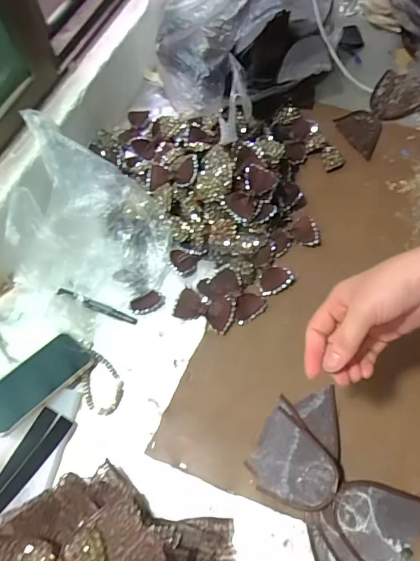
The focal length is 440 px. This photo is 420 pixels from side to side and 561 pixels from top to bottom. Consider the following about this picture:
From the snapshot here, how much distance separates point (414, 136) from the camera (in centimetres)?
81.2

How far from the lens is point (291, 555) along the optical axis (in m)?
0.526

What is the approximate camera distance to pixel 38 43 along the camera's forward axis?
28.43 inches

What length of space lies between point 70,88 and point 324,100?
490 millimetres

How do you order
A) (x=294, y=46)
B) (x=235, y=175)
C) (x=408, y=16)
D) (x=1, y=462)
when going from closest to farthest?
(x=1, y=462)
(x=235, y=175)
(x=294, y=46)
(x=408, y=16)

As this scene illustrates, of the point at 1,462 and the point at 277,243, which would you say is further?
the point at 277,243

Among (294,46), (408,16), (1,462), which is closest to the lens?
(1,462)

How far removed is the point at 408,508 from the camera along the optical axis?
1.727ft

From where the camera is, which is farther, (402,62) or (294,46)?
(402,62)

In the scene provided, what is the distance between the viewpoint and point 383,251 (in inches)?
27.85

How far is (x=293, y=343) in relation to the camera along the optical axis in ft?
2.101

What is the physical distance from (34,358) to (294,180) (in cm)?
52.9

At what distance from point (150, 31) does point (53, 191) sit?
14.99 inches

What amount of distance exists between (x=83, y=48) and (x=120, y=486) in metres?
0.758

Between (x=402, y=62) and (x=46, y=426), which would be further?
(x=402, y=62)

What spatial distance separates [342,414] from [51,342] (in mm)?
424

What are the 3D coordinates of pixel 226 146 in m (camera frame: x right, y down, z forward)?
(0.028, -0.222, 0.726)

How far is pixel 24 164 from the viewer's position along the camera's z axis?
0.699 m

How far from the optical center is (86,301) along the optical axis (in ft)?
2.259

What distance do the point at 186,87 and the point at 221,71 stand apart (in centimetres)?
5.9

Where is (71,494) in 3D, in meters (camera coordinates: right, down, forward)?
(-0.168, 0.259, 0.535)

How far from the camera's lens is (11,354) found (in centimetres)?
67.4

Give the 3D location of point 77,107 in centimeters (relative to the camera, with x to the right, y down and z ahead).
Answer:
(-23.3, -30.4, 77.1)
